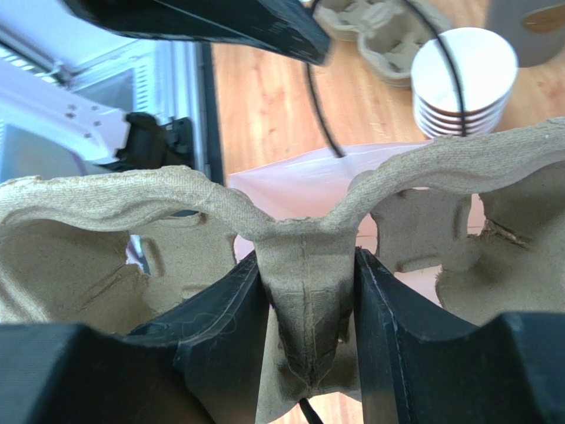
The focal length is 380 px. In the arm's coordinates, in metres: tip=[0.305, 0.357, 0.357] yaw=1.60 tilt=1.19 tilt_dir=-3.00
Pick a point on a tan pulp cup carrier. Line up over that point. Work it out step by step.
Tan pulp cup carrier: at (525, 162)
Spot straight below the gripper: (309, 254)
Offset right in the image: about 0.070 m
Offset up in the image: about 0.015 m
Image right, in the arm's axes = (cos(yaw), sin(yaw)) = (cos(1.60), sin(1.60)) = (-0.029, 1.000)
Image up, in the arm's axes = (-sin(yaw), cos(yaw)) = (-1.000, -0.029)
Move = offset right * image right + offset up * image up = 0.070 * (-0.029, 1.000) + 0.015 * (-1.000, -0.029) = (-0.017, 0.070) m
New position = tip + move = (0.305, 0.357) + (-0.017, 0.070) = (0.288, 0.427) m
Distance to move = sqrt((-0.017)^2 + 0.070^2) = 0.072 m
Lined up before the move (within 0.02 m)? 0.072 >= 0.02, so no
